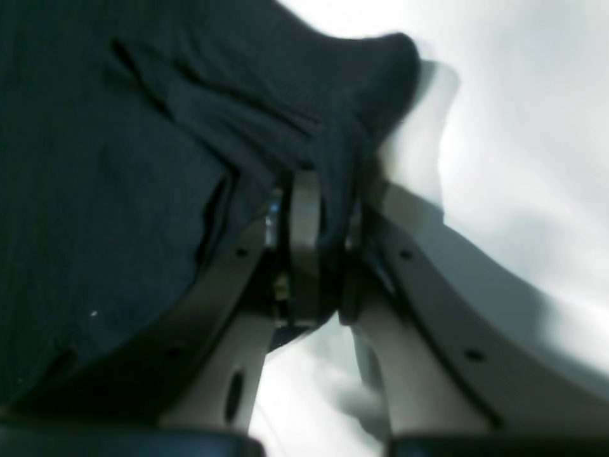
Input: Estimate the distance from the camera to point [200, 303]. Answer in cm. A rough figure will do.
Output: Around 7 cm
Input: Could you estimate how far point [442, 312] is from the camera, in cm? A rough figure will do.
Output: Around 7 cm
Input: If you stretched a string from point [210, 316] straight to point [556, 388], how long would it be, in cm? A rough figure will do.
Output: Around 6 cm
Input: distance between point [197, 310] and point [461, 316], in cm? A rough figure will do.
Output: Around 5 cm
Input: How much distance lies between point [200, 303] and point [442, 312], point to point, in cm? A rough figure will do.
Output: Around 5 cm
